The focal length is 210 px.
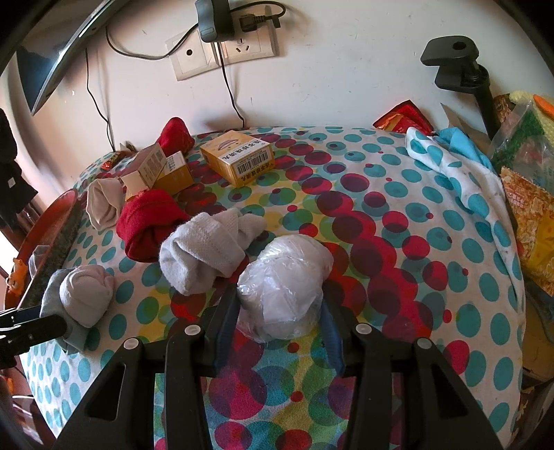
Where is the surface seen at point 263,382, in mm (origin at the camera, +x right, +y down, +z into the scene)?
(-7, 82, 97)

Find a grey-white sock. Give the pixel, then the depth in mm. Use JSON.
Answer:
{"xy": [204, 249], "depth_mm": 117}

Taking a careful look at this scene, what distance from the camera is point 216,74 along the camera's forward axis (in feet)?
0.81

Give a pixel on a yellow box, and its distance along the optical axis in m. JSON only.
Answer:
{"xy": [239, 155], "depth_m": 0.197}

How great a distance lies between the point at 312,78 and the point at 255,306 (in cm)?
28.9

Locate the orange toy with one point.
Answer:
(17, 273)

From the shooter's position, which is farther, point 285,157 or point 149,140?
point 149,140

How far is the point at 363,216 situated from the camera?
16.1cm

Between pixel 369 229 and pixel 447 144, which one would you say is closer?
pixel 369 229

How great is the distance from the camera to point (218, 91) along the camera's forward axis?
0.27 meters

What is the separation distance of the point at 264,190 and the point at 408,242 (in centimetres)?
13.6

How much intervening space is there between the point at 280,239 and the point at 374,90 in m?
0.26

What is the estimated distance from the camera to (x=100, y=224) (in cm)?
20.2

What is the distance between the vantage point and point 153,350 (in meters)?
0.06

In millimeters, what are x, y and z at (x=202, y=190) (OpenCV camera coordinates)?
(-82, -49, 223)

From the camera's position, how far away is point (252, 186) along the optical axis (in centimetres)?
21.0

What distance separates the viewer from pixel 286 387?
0.09 meters

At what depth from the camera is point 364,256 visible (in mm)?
137

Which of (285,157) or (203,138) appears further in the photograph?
(203,138)

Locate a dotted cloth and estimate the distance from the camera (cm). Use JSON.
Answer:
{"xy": [450, 166], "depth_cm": 14.5}

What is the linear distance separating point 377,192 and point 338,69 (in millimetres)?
186
